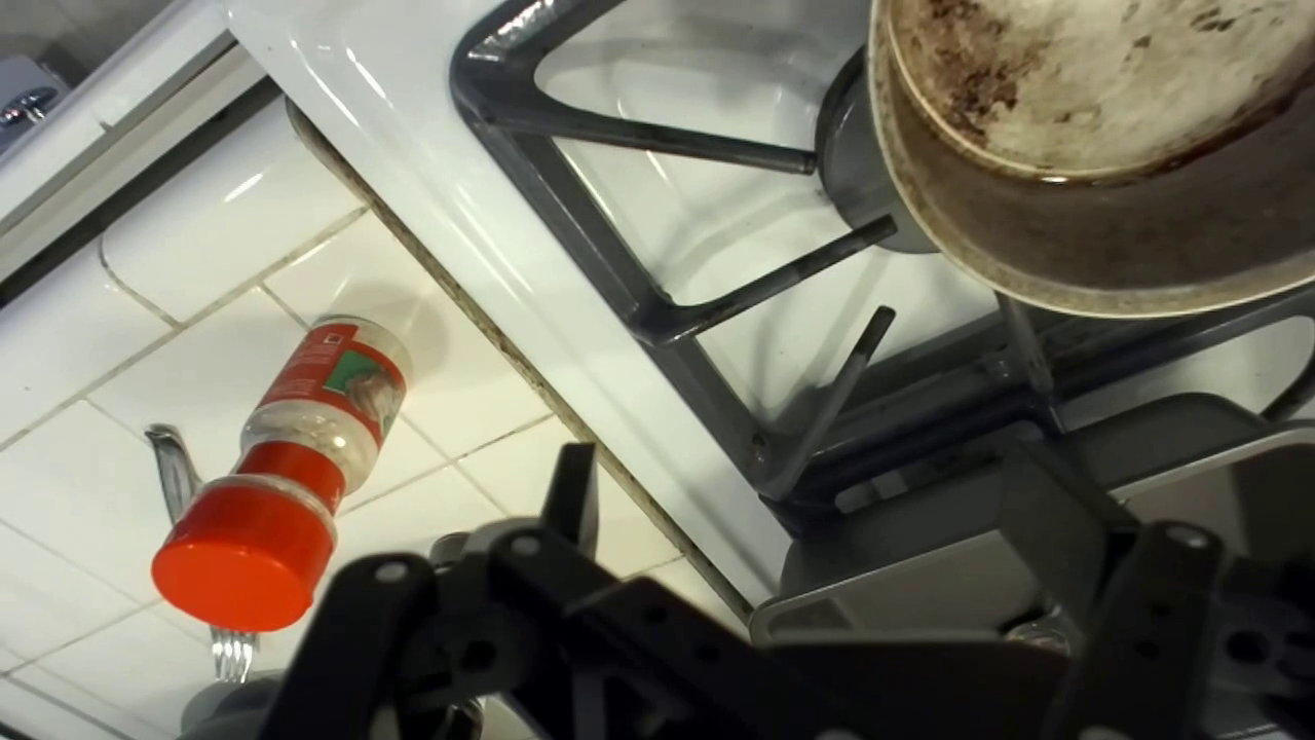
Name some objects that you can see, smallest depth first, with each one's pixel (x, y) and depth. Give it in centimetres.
- red-capped spice bottle: [252, 551], 21.2 cm
- metal cooking pot: [1126, 158], 23.0 cm
- white gas stove: [578, 174], 28.1 cm
- silver fork: [233, 653], 42.6 cm

